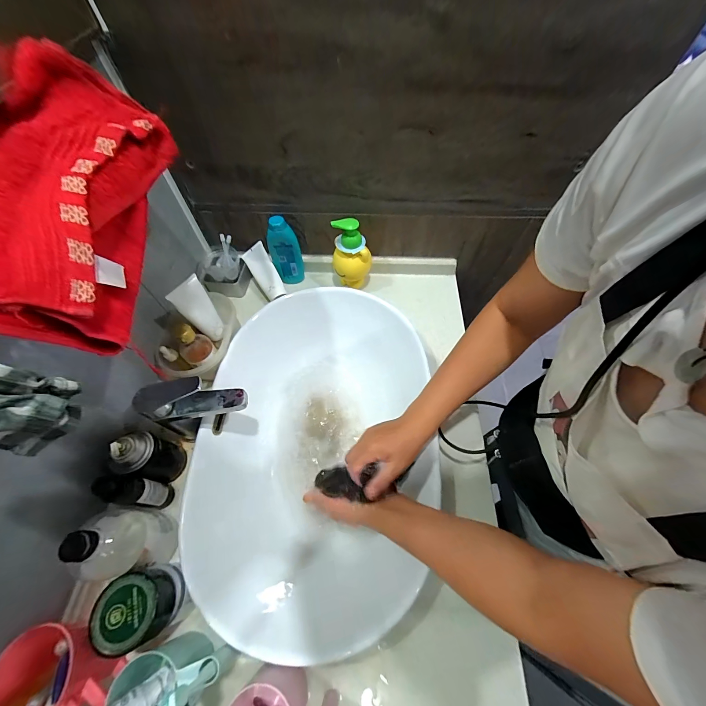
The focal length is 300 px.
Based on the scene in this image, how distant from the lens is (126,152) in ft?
1.061

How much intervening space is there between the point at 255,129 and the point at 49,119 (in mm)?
282

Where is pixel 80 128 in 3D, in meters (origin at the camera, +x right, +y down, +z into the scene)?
(-0.282, -0.233, 0.315)

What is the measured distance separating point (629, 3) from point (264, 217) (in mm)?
611

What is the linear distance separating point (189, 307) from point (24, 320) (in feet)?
1.000

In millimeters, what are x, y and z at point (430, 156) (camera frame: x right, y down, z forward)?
(135, -340, 527)

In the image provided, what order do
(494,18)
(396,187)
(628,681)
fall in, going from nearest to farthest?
(628,681) → (494,18) → (396,187)

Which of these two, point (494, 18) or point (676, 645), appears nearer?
point (676, 645)

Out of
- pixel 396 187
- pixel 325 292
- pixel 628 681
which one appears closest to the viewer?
pixel 628 681

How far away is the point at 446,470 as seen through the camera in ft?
1.717

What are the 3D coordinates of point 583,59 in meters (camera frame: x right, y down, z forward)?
(0.316, -0.403, 0.417)

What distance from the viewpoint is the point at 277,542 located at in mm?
487

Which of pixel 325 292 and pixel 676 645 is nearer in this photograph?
pixel 676 645

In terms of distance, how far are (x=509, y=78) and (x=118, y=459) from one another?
765mm

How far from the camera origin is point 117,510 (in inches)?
16.53

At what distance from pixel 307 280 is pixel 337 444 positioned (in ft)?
1.302

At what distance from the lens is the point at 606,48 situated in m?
0.407

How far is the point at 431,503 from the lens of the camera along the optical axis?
446 mm

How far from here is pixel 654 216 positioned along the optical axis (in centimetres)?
20.1

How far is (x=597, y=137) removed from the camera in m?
0.489

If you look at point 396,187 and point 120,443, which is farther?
point 396,187

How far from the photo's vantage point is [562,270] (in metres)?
0.285

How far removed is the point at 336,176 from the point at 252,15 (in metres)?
0.225
